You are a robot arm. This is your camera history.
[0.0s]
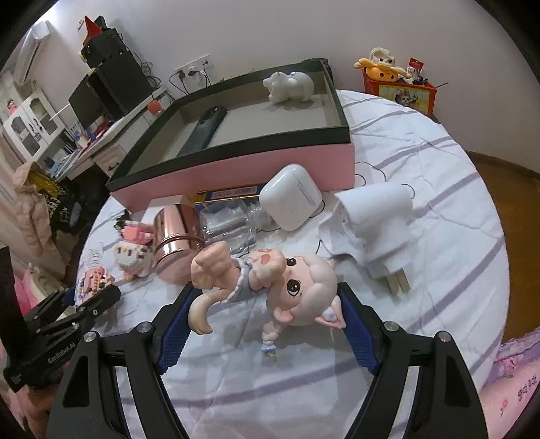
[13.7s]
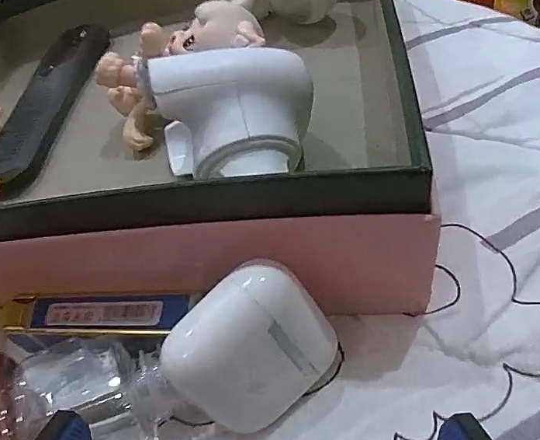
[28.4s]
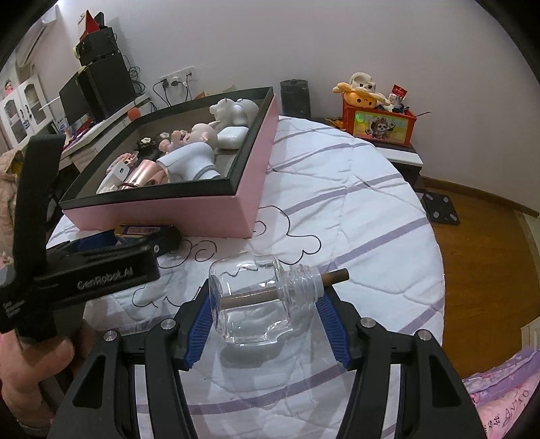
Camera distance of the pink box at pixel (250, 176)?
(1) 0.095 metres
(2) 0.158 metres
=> 2
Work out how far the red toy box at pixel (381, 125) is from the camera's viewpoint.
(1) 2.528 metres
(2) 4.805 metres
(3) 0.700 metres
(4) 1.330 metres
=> 3
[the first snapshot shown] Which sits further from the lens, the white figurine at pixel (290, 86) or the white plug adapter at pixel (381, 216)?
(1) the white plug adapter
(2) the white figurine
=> 2
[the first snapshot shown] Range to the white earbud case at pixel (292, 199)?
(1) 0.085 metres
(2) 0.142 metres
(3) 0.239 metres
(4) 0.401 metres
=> 2
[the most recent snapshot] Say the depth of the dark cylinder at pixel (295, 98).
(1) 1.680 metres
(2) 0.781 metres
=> 2
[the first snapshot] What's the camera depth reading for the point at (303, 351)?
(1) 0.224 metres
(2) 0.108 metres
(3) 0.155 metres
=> 2
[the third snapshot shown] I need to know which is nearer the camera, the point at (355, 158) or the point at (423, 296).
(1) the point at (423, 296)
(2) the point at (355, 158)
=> 1
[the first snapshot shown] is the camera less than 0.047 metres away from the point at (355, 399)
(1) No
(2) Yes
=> 1
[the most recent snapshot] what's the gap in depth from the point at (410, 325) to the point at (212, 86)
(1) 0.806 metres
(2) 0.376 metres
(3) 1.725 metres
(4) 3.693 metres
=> 1
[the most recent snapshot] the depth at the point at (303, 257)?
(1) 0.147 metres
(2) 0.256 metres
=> 1
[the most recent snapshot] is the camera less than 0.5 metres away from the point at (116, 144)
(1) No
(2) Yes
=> 2
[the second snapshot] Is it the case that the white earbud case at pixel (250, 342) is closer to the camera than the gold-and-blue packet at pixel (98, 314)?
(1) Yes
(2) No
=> 1
